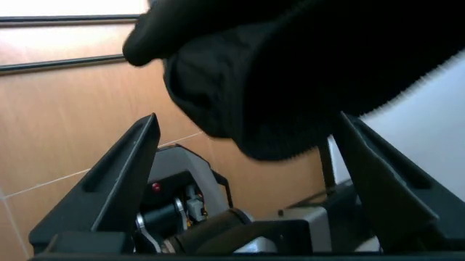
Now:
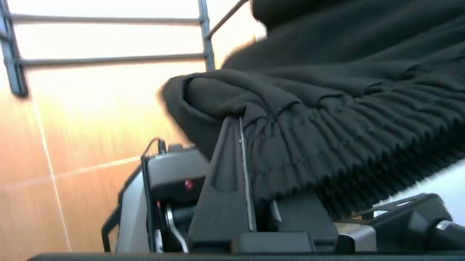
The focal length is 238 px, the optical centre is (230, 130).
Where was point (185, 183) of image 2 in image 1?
[152, 185]
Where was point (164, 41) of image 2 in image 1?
[114, 41]
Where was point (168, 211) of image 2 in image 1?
[138, 215]
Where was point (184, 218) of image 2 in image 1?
[156, 220]
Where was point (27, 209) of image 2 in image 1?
out of view
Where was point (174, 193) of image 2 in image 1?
[143, 197]
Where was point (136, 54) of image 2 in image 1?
[85, 57]
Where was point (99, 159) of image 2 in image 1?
[57, 172]
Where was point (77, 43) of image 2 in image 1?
[12, 49]
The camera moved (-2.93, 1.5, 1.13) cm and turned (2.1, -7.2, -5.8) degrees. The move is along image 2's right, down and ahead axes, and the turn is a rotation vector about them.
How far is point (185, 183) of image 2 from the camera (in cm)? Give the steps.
Match in image 1: (152, 185)
Lens distortion: small
Without the rotation = (152, 185) rotated by (-2.1, 7.2, 5.8) degrees = (178, 186)
Disparity in x = 178 − 185 = -7 px, too small to triangulate
Depth by eye ≈ 86.2 cm
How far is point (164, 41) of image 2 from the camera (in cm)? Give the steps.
Match in image 1: (114, 41)
Lens distortion: small
Without the rotation = (114, 41) rotated by (-2.1, 7.2, 5.8) degrees = (159, 46)
Disparity in x = 159 − 164 = -5 px, too small to triangulate
Depth by eye ≈ 107.5 cm
